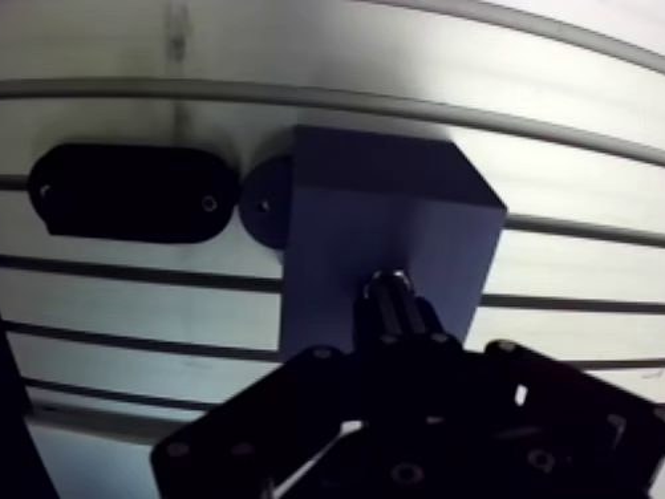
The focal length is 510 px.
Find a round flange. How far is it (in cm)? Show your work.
Position in the image: (263, 219)
Endpoints: (263, 244), (268, 159)
Apparent span = √((268 - 263)² + (244 - 159)²) = 85 px
Physical span ≈ 4.0 cm
Distance = focal length × physical span / apparent span = 510 × 4.0 / 85 = 24.0 cm
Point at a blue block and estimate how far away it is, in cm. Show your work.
Position in the image: (384, 213)
Endpoints: (287, 241), (493, 254)
Apparent span = √((493 - 287)² + (254 - 241)²) = 206 px
Physical span ≈ 7.4 cm
Distance = focal length × physical span / apparent span = 510 × 7.4 / 206 = 18.3 cm
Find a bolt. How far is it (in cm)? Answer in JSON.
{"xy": [393, 295], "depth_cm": 16.5}
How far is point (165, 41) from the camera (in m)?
0.20
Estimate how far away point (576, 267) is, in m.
0.26
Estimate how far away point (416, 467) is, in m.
0.08
